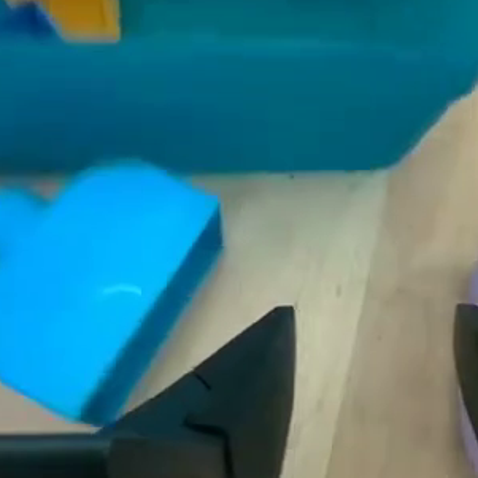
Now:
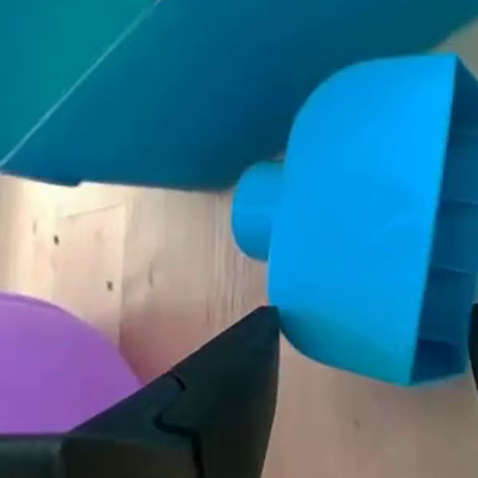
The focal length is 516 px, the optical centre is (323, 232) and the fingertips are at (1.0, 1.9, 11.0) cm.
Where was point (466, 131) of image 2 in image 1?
[200, 250]
